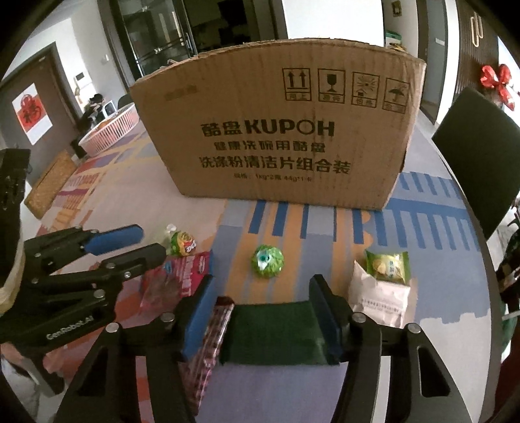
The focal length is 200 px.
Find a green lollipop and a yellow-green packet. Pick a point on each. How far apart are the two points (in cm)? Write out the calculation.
Green lollipop: pixel (268, 257), depth ≈ 14.9 cm
Yellow-green packet: pixel (390, 267), depth ≈ 13.2 cm
Gap in the image plane ≈ 9.7 cm
Depth gap = 14.9 - 13.2 = 1.7 cm
Total distance = √(gap in the image plane² + depth gap²) = √(9.7² + 1.7²) = 9.8 cm
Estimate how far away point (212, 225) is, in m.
0.20
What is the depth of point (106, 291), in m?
0.08
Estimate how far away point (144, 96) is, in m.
0.12
